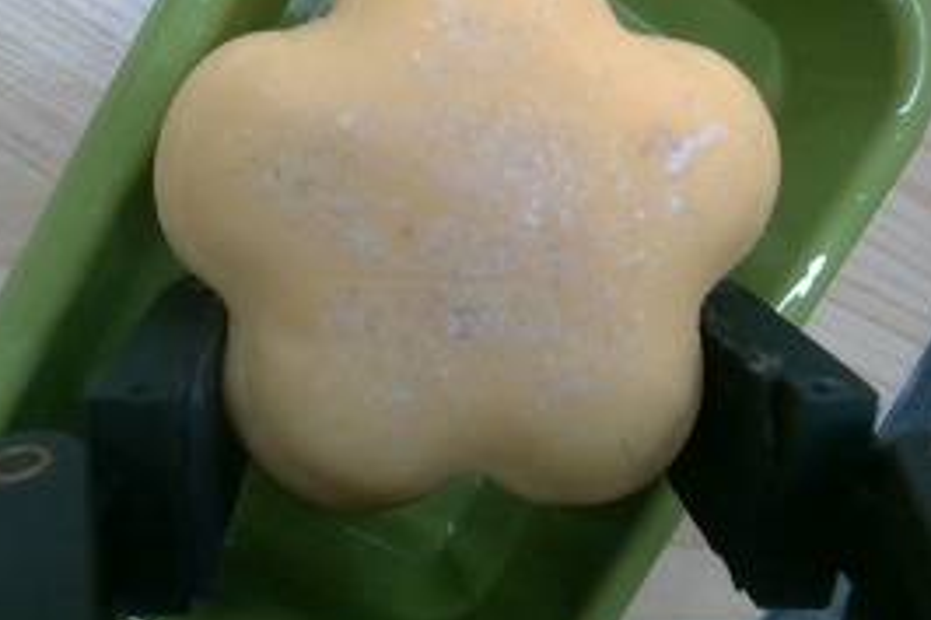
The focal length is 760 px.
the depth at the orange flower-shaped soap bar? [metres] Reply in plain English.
From the viewpoint of this photo, the orange flower-shaped soap bar is 0.070 m away.
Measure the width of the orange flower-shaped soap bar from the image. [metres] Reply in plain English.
The orange flower-shaped soap bar measures 0.060 m across.
